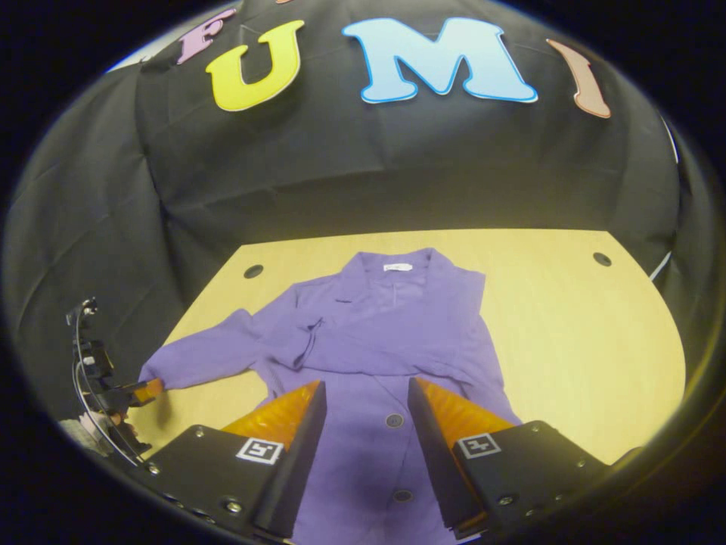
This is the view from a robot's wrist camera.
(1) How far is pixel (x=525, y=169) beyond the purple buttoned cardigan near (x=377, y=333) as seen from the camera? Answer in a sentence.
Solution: Along the depth axis, pixel (x=525, y=169) lies beyond the purple buttoned cardigan near (x=377, y=333) by 2.1 inches.
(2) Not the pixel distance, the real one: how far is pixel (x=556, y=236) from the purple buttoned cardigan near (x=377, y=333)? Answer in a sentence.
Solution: As the crow flies, pixel (x=556, y=236) to the purple buttoned cardigan near (x=377, y=333) is 20.8 inches.
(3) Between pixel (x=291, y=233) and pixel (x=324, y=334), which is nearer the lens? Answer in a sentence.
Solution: Measured from the camera, the closer of pixel (x=324, y=334) and pixel (x=291, y=233) is pixel (x=324, y=334).
